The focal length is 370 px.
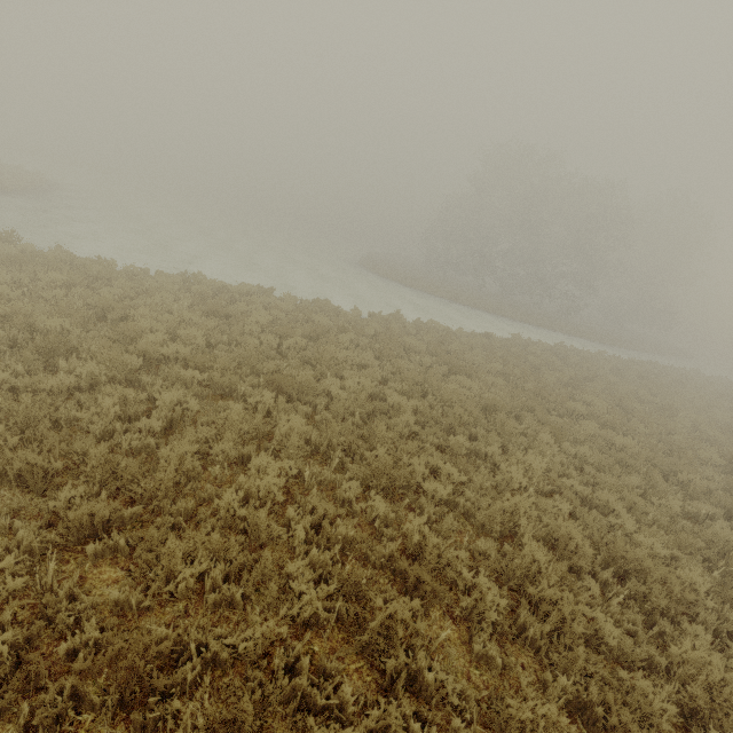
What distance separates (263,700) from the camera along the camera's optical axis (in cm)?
325

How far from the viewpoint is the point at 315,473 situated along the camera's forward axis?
5.98m

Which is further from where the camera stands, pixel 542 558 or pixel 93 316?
pixel 93 316

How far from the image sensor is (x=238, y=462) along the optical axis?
585 cm

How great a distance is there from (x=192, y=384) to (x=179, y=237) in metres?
22.3

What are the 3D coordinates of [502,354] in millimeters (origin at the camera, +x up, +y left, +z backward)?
(554, -6255, -16891)

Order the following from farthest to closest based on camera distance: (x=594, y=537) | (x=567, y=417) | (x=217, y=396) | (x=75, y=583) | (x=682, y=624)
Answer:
(x=567, y=417), (x=217, y=396), (x=594, y=537), (x=682, y=624), (x=75, y=583)

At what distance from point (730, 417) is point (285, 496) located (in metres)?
20.9

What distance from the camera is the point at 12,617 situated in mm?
3291

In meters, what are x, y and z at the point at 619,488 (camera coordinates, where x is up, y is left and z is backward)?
(-2.82, -5.85, -8.48)

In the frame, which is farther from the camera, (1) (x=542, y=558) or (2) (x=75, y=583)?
(1) (x=542, y=558)

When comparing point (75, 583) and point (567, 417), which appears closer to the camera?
point (75, 583)

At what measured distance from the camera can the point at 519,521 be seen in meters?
5.99

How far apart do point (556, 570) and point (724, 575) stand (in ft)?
14.0

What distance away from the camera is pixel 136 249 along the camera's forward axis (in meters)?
18.9

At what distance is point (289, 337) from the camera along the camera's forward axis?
1094cm

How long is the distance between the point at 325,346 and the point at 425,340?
585cm

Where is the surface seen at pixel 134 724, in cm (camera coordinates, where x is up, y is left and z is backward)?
(-267, 173, -274)

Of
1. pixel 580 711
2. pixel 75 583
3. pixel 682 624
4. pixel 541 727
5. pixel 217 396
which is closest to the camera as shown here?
pixel 541 727

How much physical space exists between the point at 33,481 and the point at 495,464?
7583 millimetres
